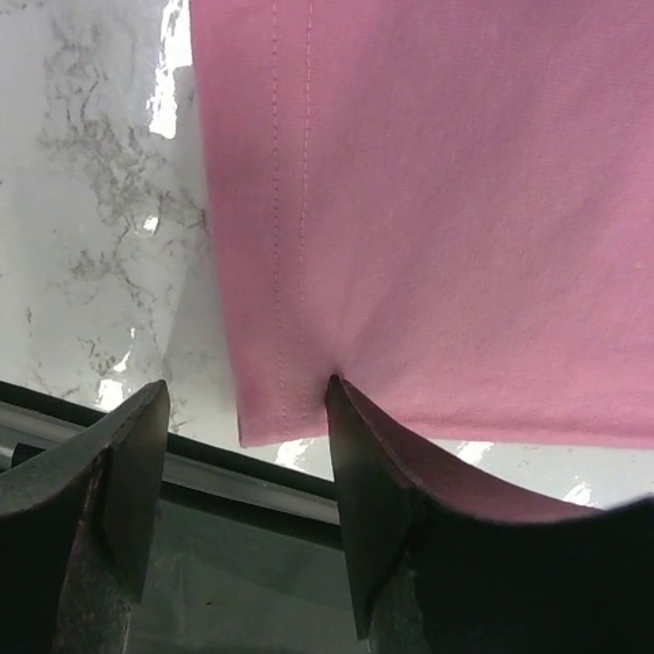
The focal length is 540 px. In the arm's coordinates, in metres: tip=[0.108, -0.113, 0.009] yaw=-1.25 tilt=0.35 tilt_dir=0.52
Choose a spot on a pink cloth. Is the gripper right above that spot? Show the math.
Pink cloth: pixel (443, 177)
Spot straight below the gripper: (245, 389)
Gap right in the image ~ 0.045 m
Gap up in the image ~ 0.061 m
Image right, in the arm's axes = (cos(yaw), sin(yaw)) = (cos(-1.25), sin(-1.25)) = (0.315, -0.949)
Image up, in the arm's axes = (-sin(yaw), cos(yaw)) = (0.949, 0.315)
Move = gap right * image right + gap up * image up = 0.045 * (0.315, -0.949) + 0.061 * (0.949, 0.315) = (0.072, -0.023) m
Target = tip + move = (0.108, -0.113) + (0.072, -0.023) = (0.180, -0.136) m
Length of the move = sqrt(0.072**2 + (-0.023)**2) = 0.076 m
Lined up (within 0.02 m)? 0.076 >= 0.02, so no
